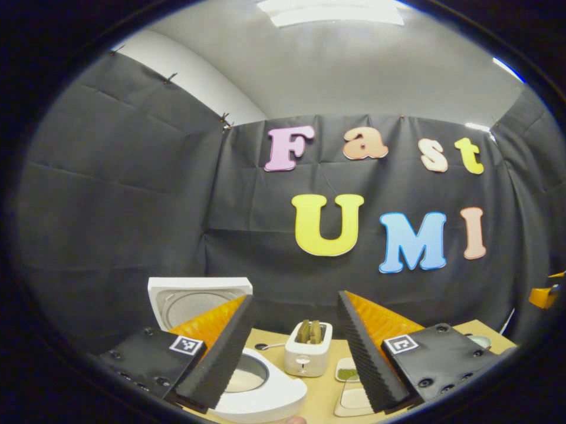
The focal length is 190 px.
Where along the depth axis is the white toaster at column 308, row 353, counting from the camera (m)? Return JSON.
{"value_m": 0.405}
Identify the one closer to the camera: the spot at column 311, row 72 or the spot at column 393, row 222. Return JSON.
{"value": "spot at column 393, row 222"}
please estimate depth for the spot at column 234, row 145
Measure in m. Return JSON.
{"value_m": 1.182}
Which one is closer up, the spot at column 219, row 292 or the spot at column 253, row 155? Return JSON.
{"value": "spot at column 219, row 292"}
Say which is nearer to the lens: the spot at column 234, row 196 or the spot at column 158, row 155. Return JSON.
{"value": "spot at column 158, row 155"}
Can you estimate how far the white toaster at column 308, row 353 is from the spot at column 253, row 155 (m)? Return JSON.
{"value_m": 1.163}
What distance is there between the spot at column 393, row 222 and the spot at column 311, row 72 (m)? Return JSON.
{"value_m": 2.056}
